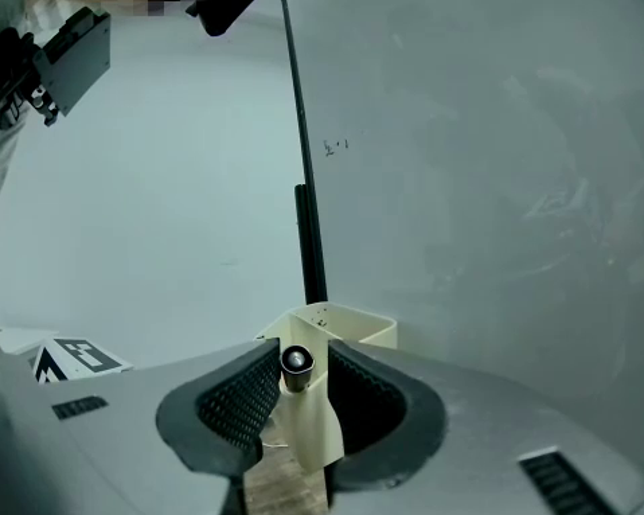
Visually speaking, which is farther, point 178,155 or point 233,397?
point 178,155

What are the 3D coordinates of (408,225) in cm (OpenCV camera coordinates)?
(7.2, -2.6, 16.2)

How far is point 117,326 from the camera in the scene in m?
0.478

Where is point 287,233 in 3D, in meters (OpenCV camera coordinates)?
(-0.145, -0.100, 0.830)

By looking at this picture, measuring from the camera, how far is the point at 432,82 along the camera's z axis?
11.6cm

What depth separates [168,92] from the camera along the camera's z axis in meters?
0.518

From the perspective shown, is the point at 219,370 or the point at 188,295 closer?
the point at 219,370

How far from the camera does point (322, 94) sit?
0.226 meters

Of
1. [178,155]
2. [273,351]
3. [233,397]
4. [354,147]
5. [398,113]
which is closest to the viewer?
[233,397]

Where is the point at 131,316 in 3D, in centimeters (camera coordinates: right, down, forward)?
(-63.4, 22.0, 50.7)

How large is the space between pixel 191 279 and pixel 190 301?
0.083m

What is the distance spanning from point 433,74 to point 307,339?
0.270 m

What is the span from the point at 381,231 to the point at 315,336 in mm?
121

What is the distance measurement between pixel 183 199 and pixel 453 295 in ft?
2.566

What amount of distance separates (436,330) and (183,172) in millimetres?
821

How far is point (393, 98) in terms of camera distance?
0.148m

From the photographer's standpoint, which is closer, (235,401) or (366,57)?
(235,401)

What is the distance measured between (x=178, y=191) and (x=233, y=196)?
0.206 metres

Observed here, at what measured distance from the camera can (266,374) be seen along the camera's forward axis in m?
0.091

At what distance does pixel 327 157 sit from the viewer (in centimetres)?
23.8

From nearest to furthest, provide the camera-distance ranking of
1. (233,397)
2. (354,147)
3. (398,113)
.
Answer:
(233,397)
(398,113)
(354,147)

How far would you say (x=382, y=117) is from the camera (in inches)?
6.39

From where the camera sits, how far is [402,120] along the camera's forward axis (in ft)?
0.481
